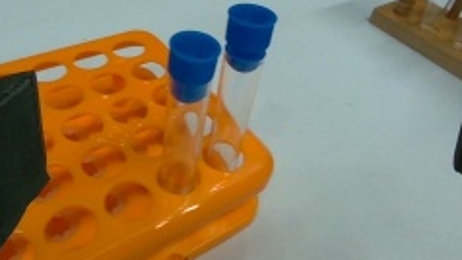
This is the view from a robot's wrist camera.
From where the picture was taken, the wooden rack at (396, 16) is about 372 mm away.
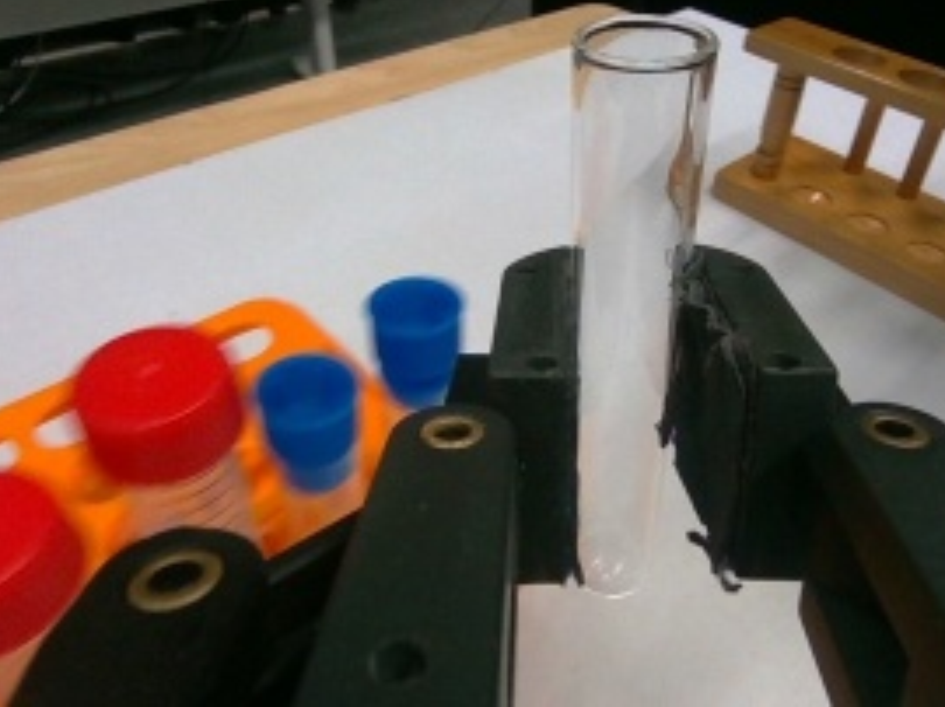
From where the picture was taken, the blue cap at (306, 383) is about 119 mm away.
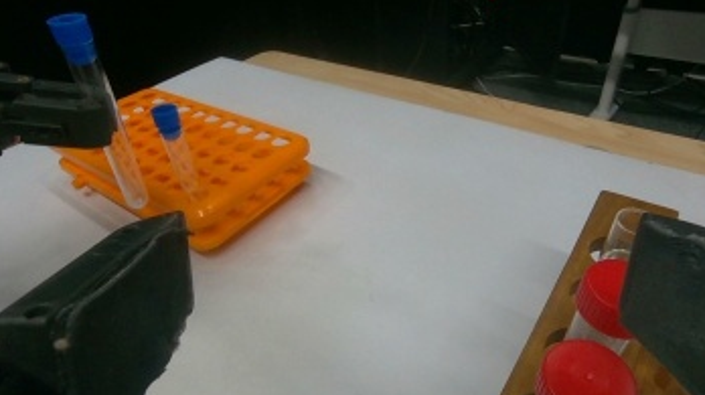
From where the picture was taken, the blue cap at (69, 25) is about 200 mm away.
